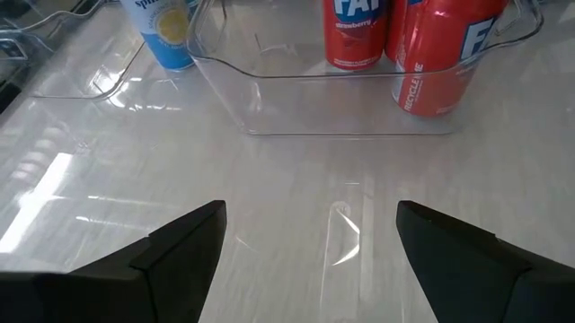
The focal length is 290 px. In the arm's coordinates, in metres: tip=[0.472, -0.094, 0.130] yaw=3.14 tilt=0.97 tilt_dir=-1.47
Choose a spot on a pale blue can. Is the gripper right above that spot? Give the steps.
Pale blue can: at (169, 32)
Where the gripper would land: (330, 290)
Error right in the image ≈ -0.160 m
Error up in the image ≈ 0.270 m
Image right, in the arm's axes = (cos(yaw), sin(yaw)) = (cos(3.14), sin(3.14)) = (-1.000, 0.002)
Image up, in the arm's axes = (-sin(yaw), cos(yaw)) = (-0.002, -1.000)
Move = error right × image right + error up × image up = -0.160 × (-1.000, 0.002) + 0.270 × (-0.002, -1.000) = (0.159, -0.270) m
Target = tip + move = (0.472, -0.094) + (0.159, -0.270) = (0.631, -0.364) m
Length of the move = √(0.159² + (-0.270)²) = 0.313 m
Lined up (within 0.02 m)? 0.313 ≥ 0.02, so no
